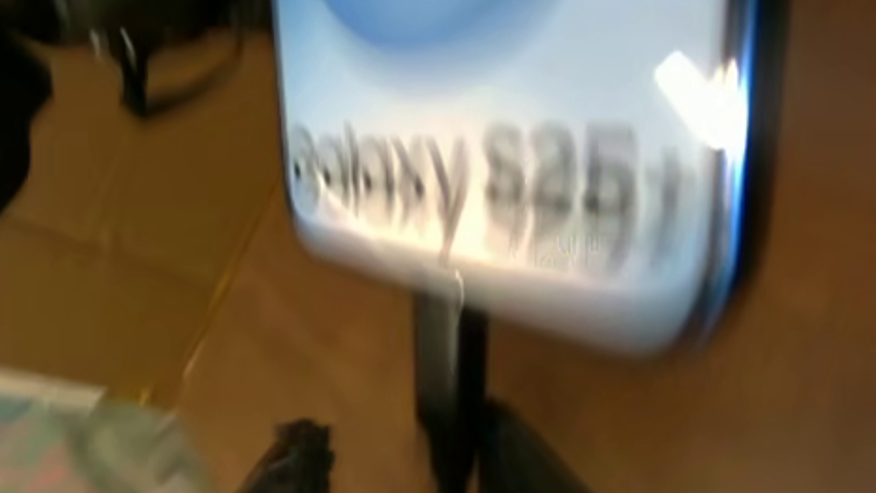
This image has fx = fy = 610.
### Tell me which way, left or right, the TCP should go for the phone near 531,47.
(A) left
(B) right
B

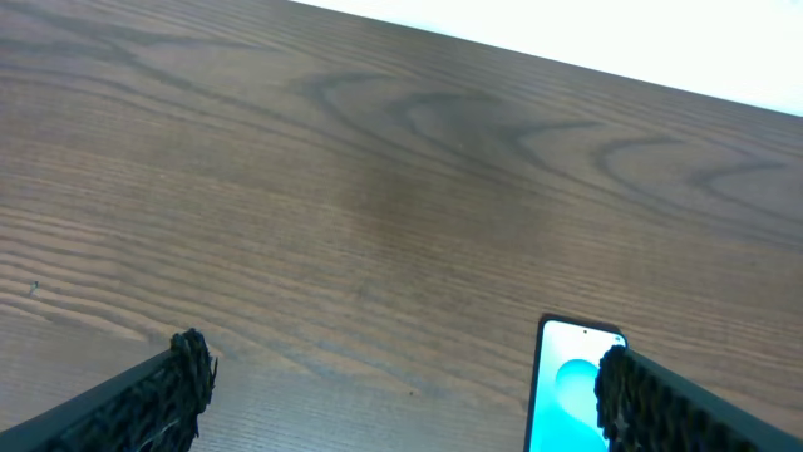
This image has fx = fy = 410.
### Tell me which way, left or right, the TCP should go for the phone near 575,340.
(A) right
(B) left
A

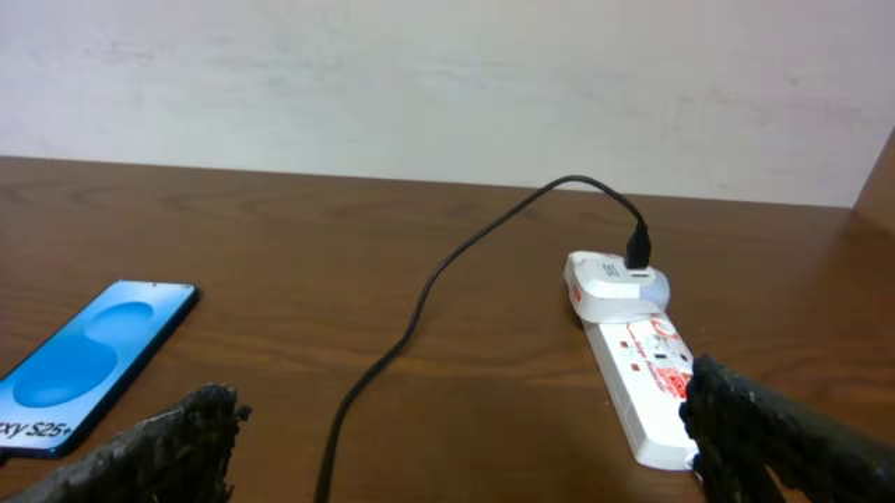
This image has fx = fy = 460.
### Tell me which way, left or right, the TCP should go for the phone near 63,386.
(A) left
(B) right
A

